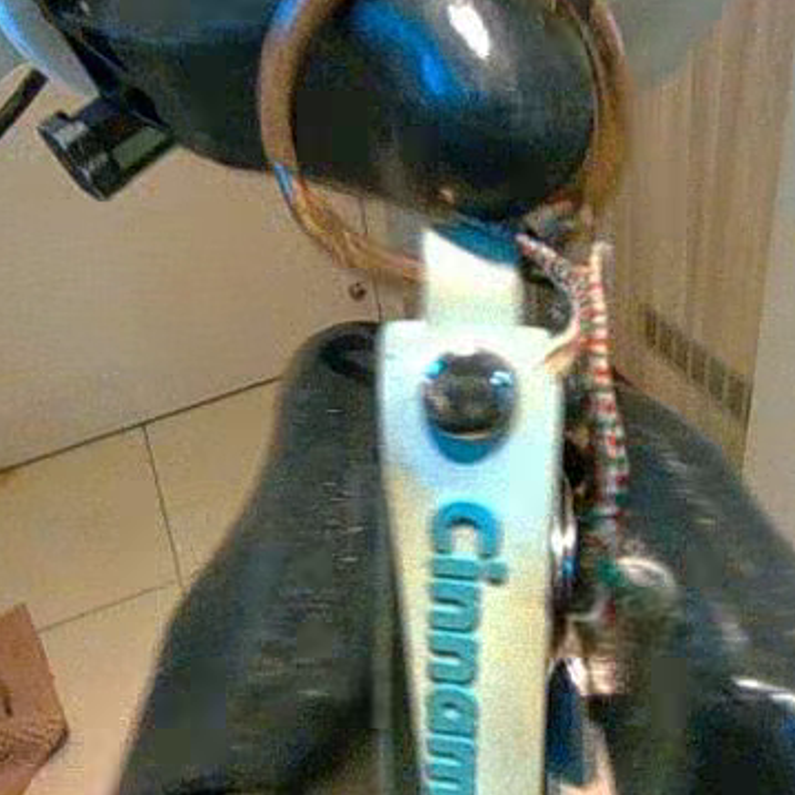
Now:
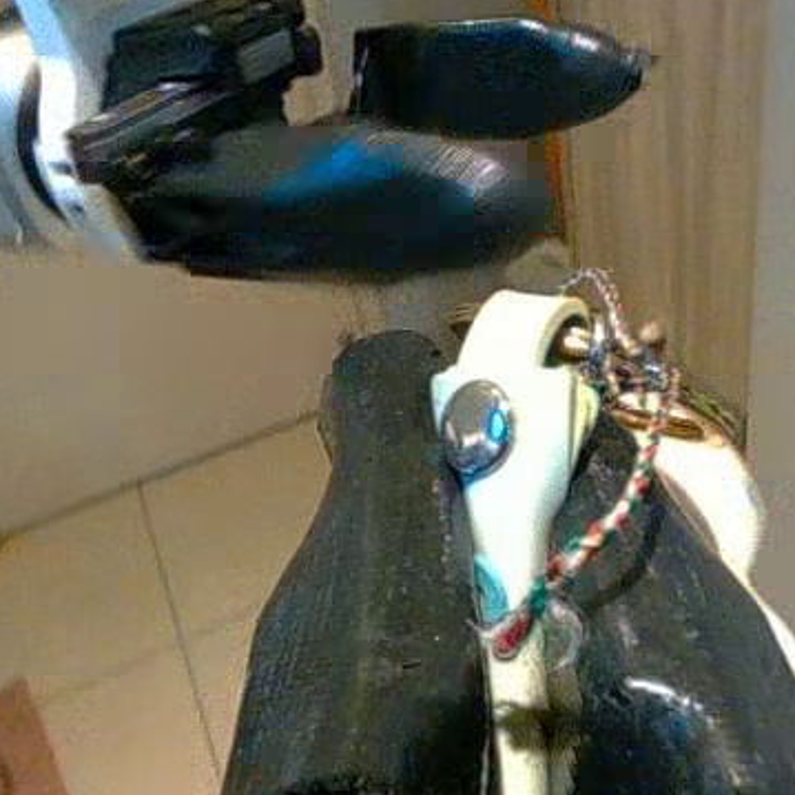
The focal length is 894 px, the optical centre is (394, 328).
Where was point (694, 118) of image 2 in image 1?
[718, 85]
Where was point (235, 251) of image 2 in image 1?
moved
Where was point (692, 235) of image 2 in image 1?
[707, 204]
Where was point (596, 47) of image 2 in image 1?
moved
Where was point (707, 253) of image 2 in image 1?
[722, 223]
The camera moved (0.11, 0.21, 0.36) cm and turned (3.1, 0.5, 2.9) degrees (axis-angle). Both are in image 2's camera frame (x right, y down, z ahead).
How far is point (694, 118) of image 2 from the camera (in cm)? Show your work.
Match in image 1: (718, 85)
Lens distortion: small
Without the rotation = (718, 85) rotated by (-3.1, -0.5, -2.9) degrees = (694, 121)
Disparity in y = 121 − 118 = 3 px, too small to triangulate
Depth by eye ≈ 88.6 cm
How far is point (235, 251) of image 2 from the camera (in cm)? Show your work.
Match in image 1: it moved, so can't triangulate
Depth by eye ≈ 18.5 cm
